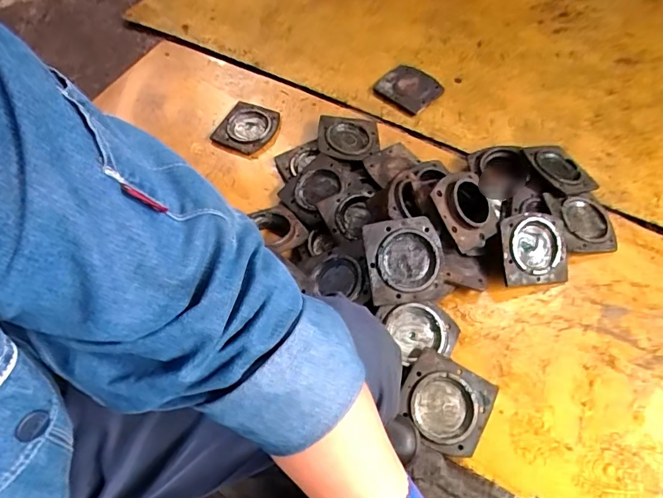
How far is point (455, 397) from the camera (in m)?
0.818
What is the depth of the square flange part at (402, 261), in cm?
92.7
